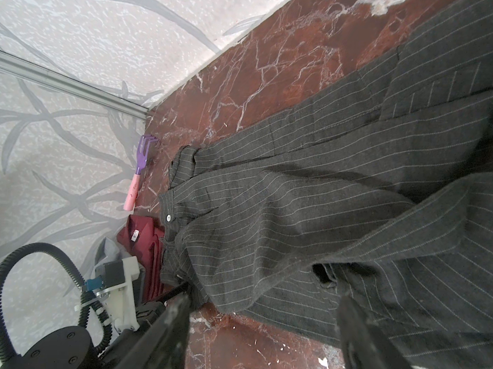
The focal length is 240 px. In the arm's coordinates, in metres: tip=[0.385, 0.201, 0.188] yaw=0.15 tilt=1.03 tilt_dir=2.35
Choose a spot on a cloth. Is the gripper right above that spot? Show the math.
Cloth: pixel (414, 193)
Spot straight below the gripper: (377, 277)
Error right in the image: about 0.036 m
Error up in the image: about 0.059 m
Image right, in the arm's axes = (cos(yaw), sin(yaw)) = (cos(0.15), sin(0.15)) = (0.989, 0.149)
Image up, in the arm's axes = (-sin(yaw), cos(yaw)) = (-0.149, 0.989)
Move = error right * image right + error up * image up = 0.036 * (0.989, 0.149) + 0.059 * (-0.149, 0.989) = (0.027, 0.064) m
Goal = tip + move = (0.385, 0.201) + (0.027, 0.064) = (0.412, 0.265) m
Length of the move = sqrt(0.027^2 + 0.064^2) = 0.069 m
Lined up (within 0.02 m)? 0.069 >= 0.02, so no
